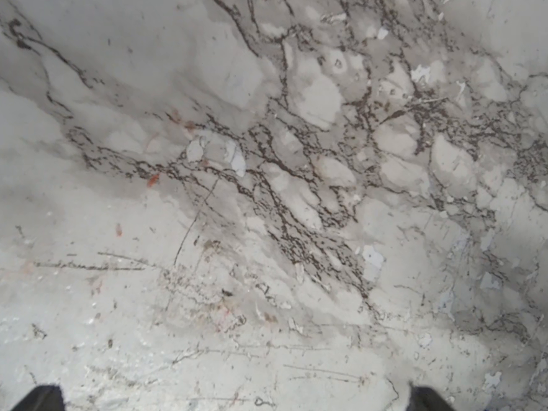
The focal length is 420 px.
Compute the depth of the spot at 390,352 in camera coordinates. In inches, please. 9.2 inches.
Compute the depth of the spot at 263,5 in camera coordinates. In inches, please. 6.5 inches.
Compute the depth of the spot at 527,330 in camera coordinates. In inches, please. 11.4 inches.
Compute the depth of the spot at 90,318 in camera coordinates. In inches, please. 6.1 inches.
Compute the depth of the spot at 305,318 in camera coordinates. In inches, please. 8.0 inches.
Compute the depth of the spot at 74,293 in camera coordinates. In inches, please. 5.9 inches.
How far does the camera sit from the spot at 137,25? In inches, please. 5.6 inches.
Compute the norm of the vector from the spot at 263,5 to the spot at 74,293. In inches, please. 5.0 inches.
